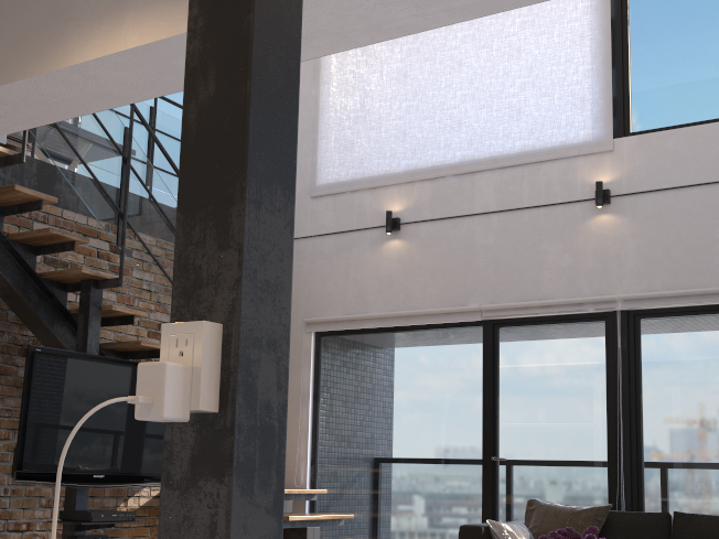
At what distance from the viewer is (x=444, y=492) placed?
7344 millimetres

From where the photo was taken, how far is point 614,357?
6.83m

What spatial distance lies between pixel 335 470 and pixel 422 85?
3.22 metres

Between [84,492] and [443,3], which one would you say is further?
[84,492]

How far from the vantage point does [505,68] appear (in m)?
7.69

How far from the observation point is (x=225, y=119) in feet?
3.65

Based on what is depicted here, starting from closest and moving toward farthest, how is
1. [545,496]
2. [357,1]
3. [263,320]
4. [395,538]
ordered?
[263,320] → [357,1] → [545,496] → [395,538]

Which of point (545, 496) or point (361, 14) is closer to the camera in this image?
point (361, 14)

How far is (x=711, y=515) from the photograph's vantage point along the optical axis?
231 inches

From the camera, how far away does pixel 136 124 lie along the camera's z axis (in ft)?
25.5

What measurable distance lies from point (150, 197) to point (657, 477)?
385cm

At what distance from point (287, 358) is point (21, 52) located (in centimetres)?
284

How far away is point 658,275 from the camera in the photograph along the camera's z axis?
6757 mm

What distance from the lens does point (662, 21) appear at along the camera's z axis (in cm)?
718

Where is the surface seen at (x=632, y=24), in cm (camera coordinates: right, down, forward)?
(200, -179, 730)

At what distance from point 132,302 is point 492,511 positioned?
10.2 feet

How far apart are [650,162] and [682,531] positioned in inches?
101

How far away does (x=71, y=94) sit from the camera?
3657mm

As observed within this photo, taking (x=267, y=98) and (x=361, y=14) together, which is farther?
(x=361, y=14)

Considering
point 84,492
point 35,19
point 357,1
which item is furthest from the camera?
point 84,492

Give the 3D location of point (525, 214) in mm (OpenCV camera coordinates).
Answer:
(1241, -411, 7373)

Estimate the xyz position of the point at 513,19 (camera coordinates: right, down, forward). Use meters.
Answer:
(1.20, -1.95, 7.74)

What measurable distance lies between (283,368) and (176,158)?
7252 mm
